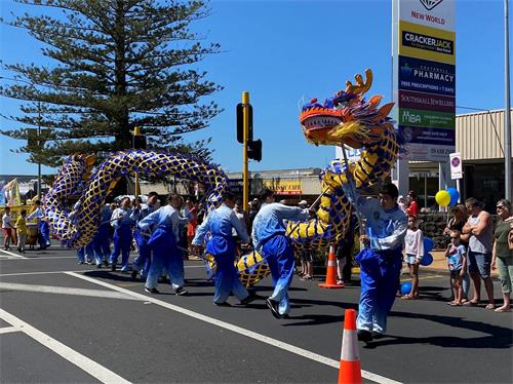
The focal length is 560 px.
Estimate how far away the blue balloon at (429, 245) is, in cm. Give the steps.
Opposite edges: (427, 236), (427, 252)
Real span ≈ 26.8 cm
Apparent span = 252 − 236 = 16 px
Distance = focal length × real span ÷ apparent span = 560 × 26.8 ÷ 16 = 938.0 cm
